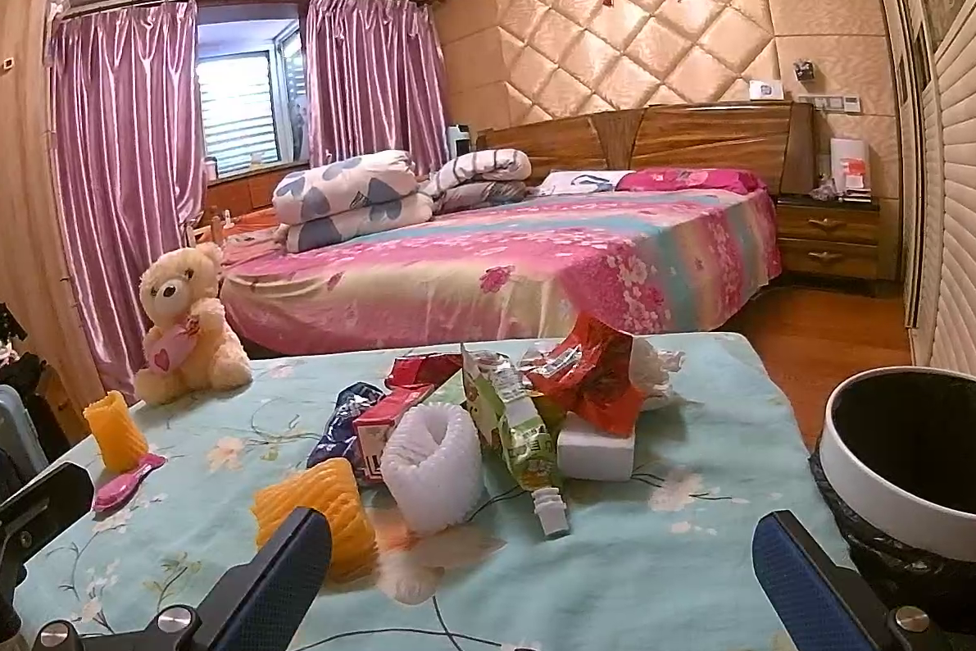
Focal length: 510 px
Query: To slide the pink hairbrush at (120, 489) horizontally in the image until it touches the red wrapper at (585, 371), which way does the pink hairbrush move, right or left?
Result: Right.
Query: A curtain drawn sideways across the camera's view hides the pink hairbrush sooner than the red wrapper. Was it drawn from the right or left?
Result: Left.
Query: If someone accidentally deleted half the image and the teddy bear vanished, which half went, right or left?
Result: Left.
Query: If someone viewed this photo upside down, would the pink hairbrush look higher than the red wrapper to them?
Result: Yes.
Query: After a top-bottom mirror of this image, would the teddy bear sit in the right or left half?
Result: Left.
